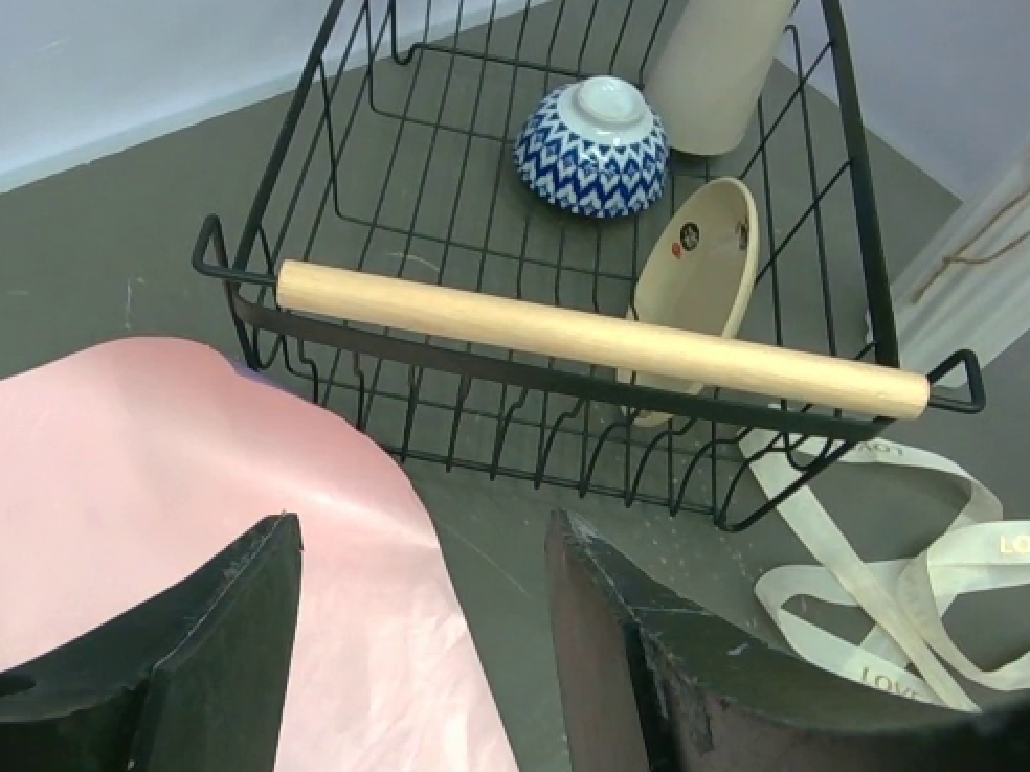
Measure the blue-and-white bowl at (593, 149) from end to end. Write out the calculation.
Physical size ≈ 10.7 cm
Opposite edges: (516, 146), (666, 146)
Apparent size = 666 - 516 = 150 px
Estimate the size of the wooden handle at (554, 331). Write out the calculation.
Physical size ≈ 24.6 cm
Opposite edges: (279, 282), (928, 399)
Apparent size = sqrt((928 - 279)^2 + (399 - 282)^2) = 659 px
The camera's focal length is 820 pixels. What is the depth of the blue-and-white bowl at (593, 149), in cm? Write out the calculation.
Distance from the camera = focal length * physical size / apparent size = 820 * 10.7 / 150 = 58.5 cm
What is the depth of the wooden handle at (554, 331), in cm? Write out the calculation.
Distance from the camera = focal length * physical size / apparent size = 820 * 24.6 / 659 = 30.6 cm
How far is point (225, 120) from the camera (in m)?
0.636
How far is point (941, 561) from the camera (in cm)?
47.8
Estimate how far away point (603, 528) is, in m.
0.487
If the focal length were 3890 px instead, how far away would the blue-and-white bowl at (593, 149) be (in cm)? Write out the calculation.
Distance from the camera = focal length * physical size / apparent size = 3890 * 10.7 / 150 = 277.5 cm
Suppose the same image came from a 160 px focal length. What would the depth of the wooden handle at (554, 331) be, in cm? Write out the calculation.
Distance from the camera = focal length * physical size / apparent size = 160 * 24.6 / 659 = 6.0 cm
